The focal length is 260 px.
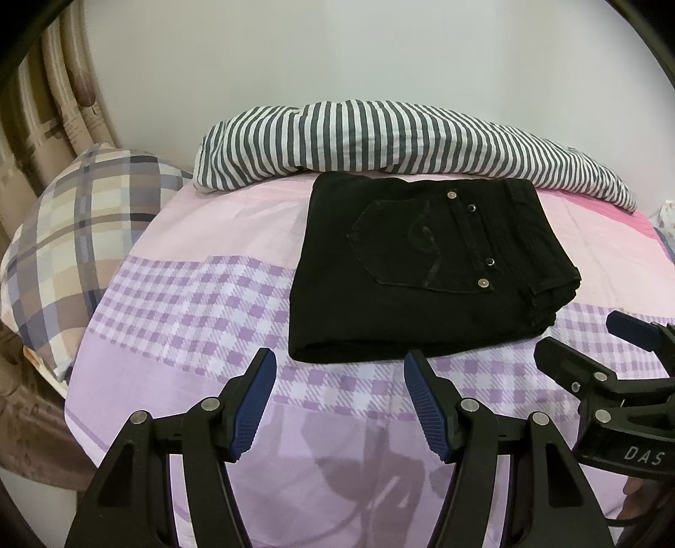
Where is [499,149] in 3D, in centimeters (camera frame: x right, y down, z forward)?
(23.8, -20.4, 30.0)

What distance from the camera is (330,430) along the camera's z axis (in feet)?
0.479

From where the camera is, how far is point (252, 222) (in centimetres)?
27.1

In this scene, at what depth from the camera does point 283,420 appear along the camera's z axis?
0.151 metres

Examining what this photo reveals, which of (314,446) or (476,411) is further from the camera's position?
(314,446)

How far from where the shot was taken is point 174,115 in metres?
0.442

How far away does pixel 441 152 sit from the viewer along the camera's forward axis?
0.316 meters

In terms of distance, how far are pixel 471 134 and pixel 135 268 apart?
47.0 centimetres

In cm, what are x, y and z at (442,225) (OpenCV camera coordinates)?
(9.0, -5.3, 21.5)

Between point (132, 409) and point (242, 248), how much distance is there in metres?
0.186

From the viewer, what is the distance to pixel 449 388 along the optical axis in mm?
81

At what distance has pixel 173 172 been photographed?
1.397 feet

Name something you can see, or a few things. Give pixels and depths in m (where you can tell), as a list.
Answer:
- bed sheet [202, 304]: 0.206 m
- plaid pillow [76, 235]
- grey-and-white striped duvet [379, 139]: 0.304 m

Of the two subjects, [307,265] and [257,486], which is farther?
[307,265]

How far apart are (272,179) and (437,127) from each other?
23.9 centimetres

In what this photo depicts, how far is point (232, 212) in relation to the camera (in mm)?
286

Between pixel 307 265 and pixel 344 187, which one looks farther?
pixel 344 187

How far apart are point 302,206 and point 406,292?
16.5cm
